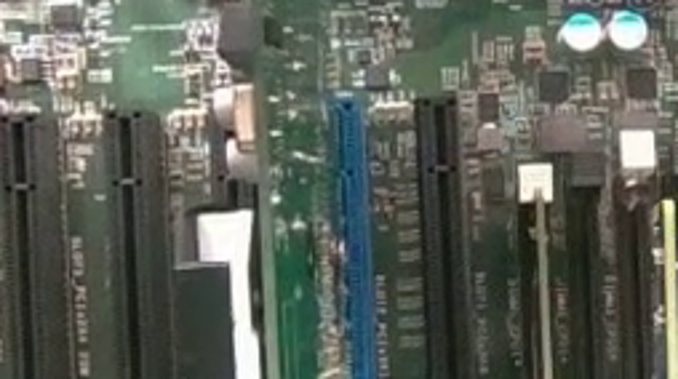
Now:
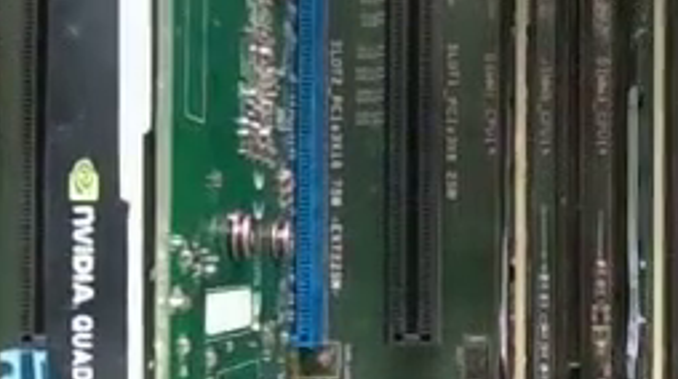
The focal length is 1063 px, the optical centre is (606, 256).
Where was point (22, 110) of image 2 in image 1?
[115, 361]
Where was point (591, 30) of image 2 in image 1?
[598, 254]
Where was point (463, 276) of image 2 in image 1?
out of view
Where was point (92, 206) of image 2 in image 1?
out of view
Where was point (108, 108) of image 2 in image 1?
out of view
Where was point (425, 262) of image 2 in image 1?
out of view
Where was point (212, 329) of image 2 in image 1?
out of view
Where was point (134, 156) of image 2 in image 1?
out of view
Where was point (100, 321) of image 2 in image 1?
out of view
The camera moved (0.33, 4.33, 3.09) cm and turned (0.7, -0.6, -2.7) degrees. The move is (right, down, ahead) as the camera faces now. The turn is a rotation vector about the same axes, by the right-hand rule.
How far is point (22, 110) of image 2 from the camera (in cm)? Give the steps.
Same point in image 1: (115, 361)
Lens distortion: too large to triangulate
Estimated depth ≈ 18.2 cm
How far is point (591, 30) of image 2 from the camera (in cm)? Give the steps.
Same point in image 1: (598, 254)
Lens distortion: small
With the camera's turn undone = (598, 254) rotated by (-0.7, 0.6, 2.7) degrees = (609, 267)
Shift in y = 267 − 30 = 237 px
Pixels from centre = 267 − 256 = 11 px
Depth = (focal length × move down − pixels from centre × move ahead) / shift = (1063 × 4.33 − 11 × 3.09) / 237 = (4602.79 − 33.99) / 237 = 4568.8 / 237 = 19.3 cm
